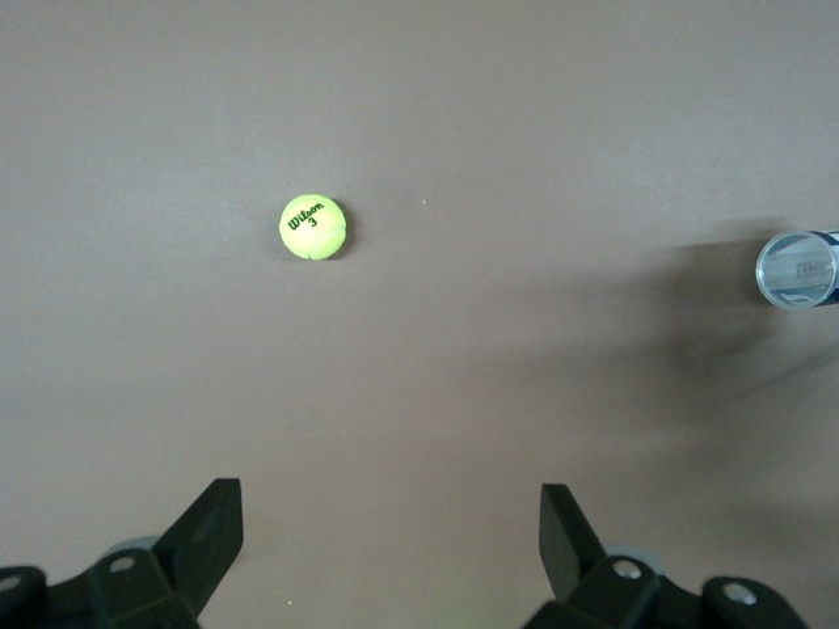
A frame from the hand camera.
Q1. Measured side to side, is the tennis ball at 312,223 larger than 160 millimetres?
A1. no

Q2. Checking: how far is the tennis ball at 312,223 from my camera right now? Use mm. Use a full sentence.
A2. In this image, the depth of the tennis ball at 312,223 is roughly 516 millimetres.

